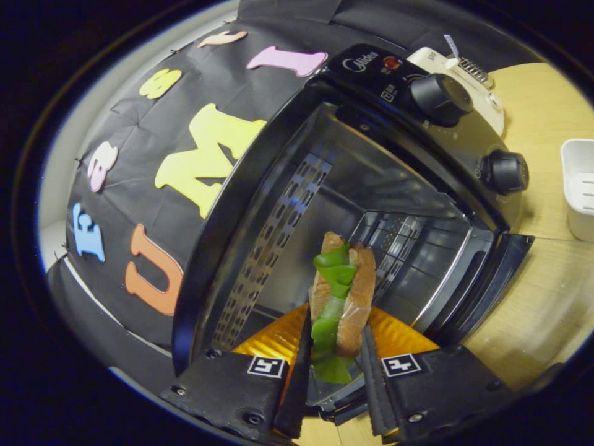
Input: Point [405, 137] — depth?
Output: 7.2 centimeters
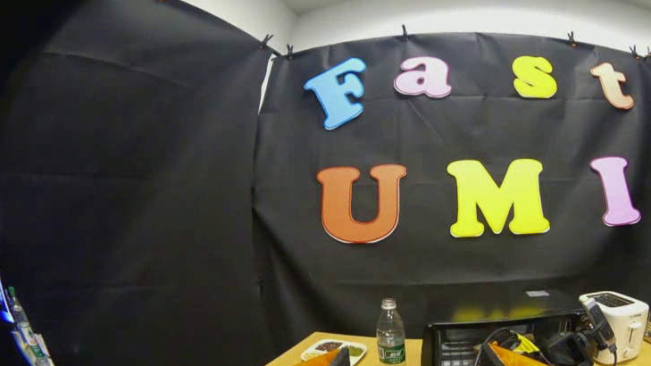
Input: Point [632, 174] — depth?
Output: 54.4 centimeters
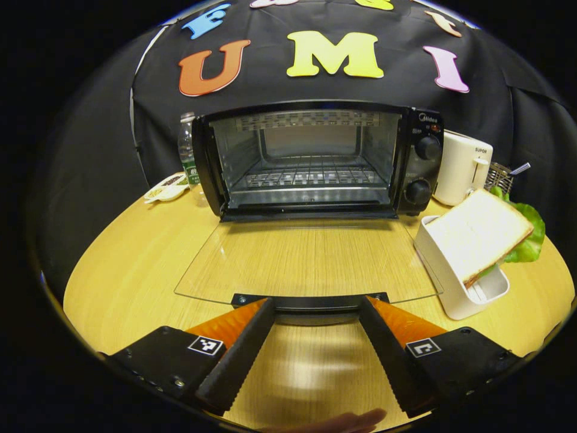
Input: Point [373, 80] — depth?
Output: 42.5 centimeters
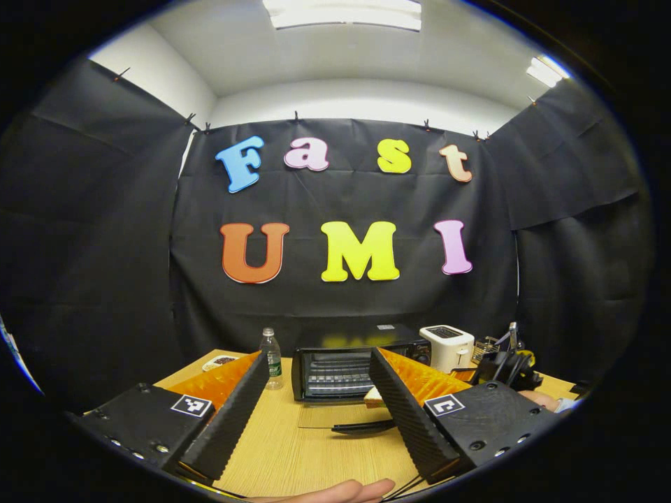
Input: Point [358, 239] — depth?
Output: 93.7 centimeters
